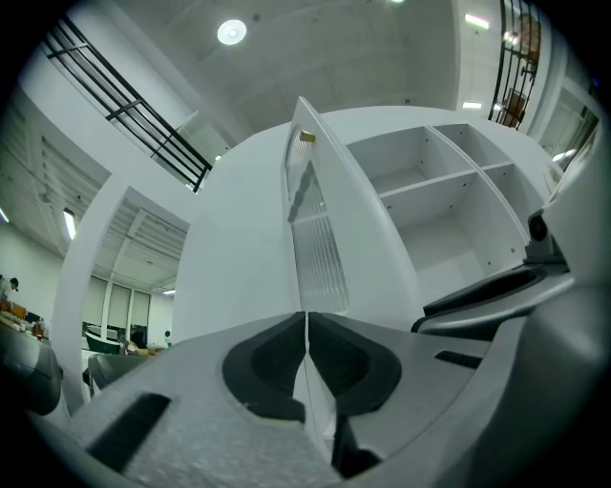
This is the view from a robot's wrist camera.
[request] For this image, determine the depth of the point at 200,247. (in inches) Answer in JSON.
[reply] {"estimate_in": 40.8}
[request] Of the bare cabinet shelves at 430,191 and the point at 389,179, which one is farther from the camera? Answer in JSON.
[reply] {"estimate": "point at 389,179"}
[request] Less than 50 inches between the lens and the point at 212,322? Answer in JSON.
[reply] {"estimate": true}
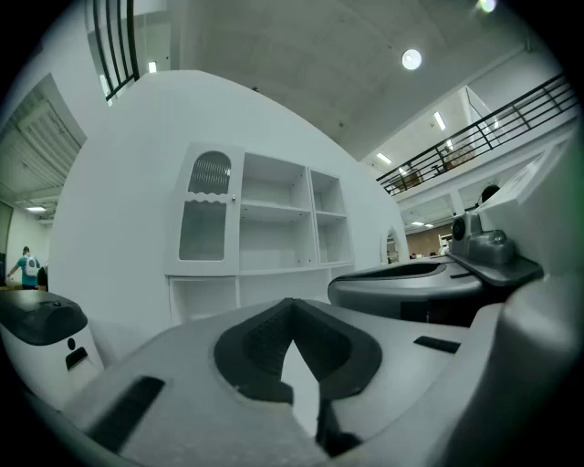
[request] For this image, determine the depth of the point at 411,191. (in inches) Answer in JSON.
[reply] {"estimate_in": 127.9}
[request] Of the point at 318,134 and the door at 205,220, which one is farther from the camera? Answer in JSON.
[reply] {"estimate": "point at 318,134"}
[request] Less than 8 inches between the lens and the point at 198,233? Answer in JSON.
[reply] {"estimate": false}
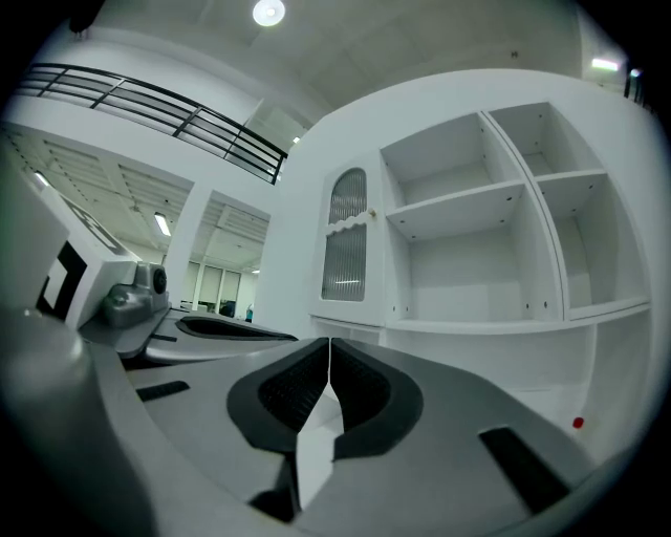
[request] For this image, determine the depth of the door at 345,246. (in inches) Answer in JSON.
[reply] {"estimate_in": 20.9}
[request] Of the point at 403,184 and the point at 316,129, which one is farther from the camera? Answer in JSON.
[reply] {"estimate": "point at 316,129"}
[request] Less than 200 inches between the lens and the point at 282,197? Answer in JSON.
[reply] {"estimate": true}
